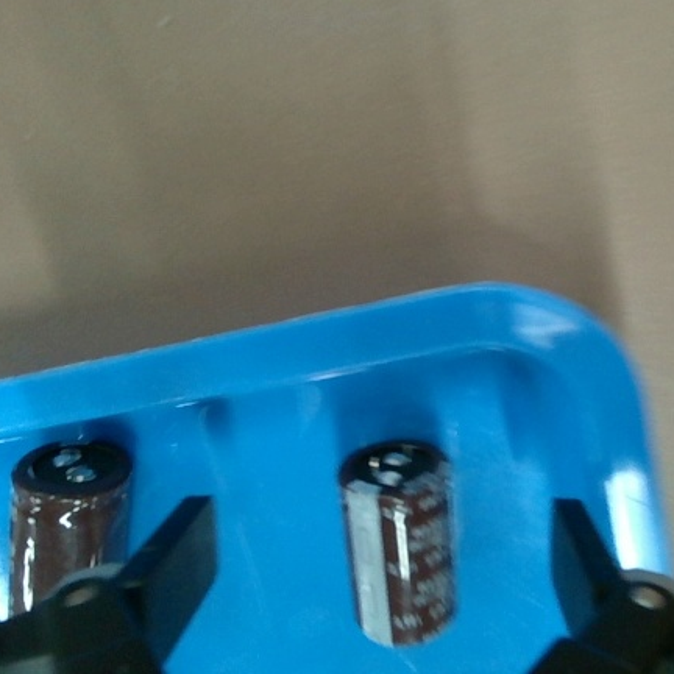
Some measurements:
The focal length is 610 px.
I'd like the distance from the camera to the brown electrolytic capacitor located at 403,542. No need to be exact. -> 16 cm.
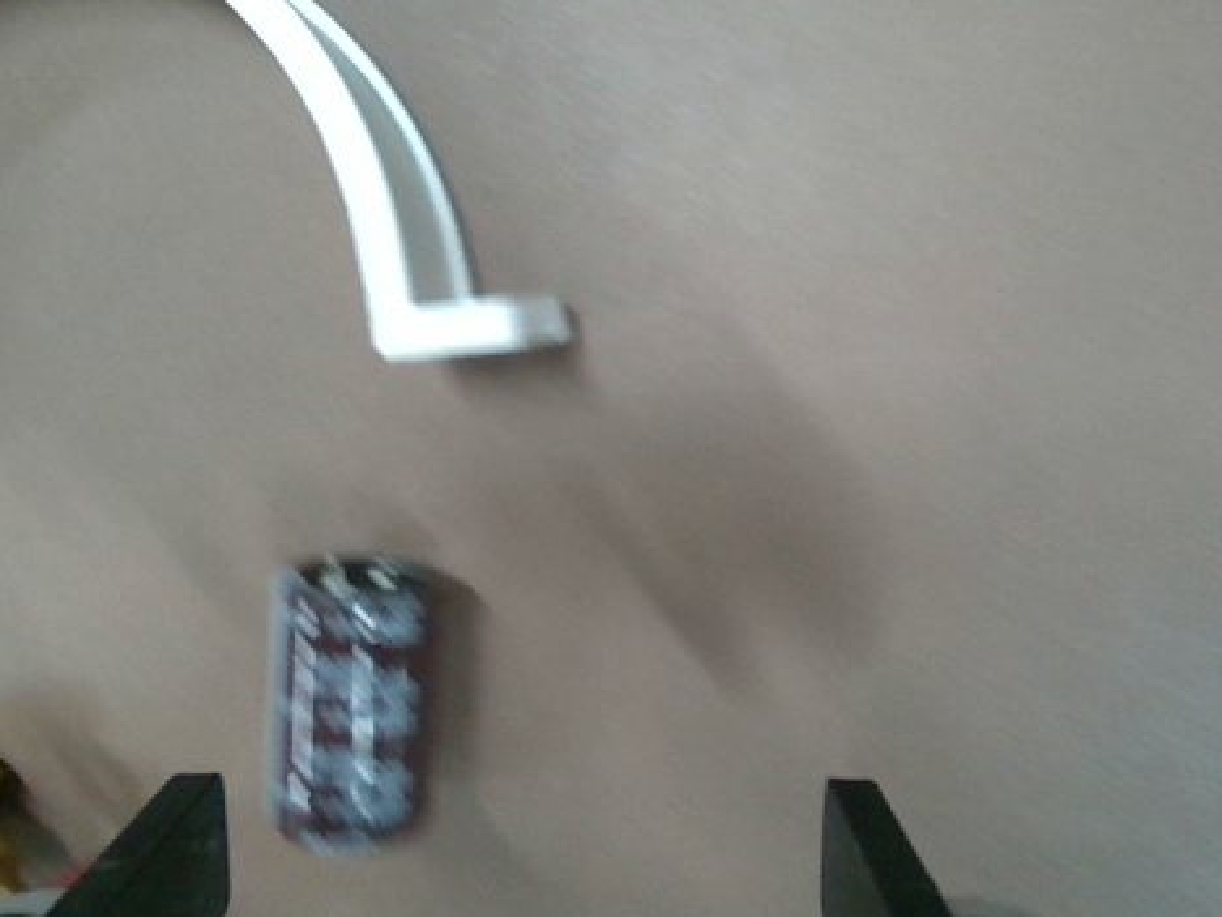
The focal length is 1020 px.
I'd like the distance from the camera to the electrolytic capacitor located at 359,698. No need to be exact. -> 17 cm.
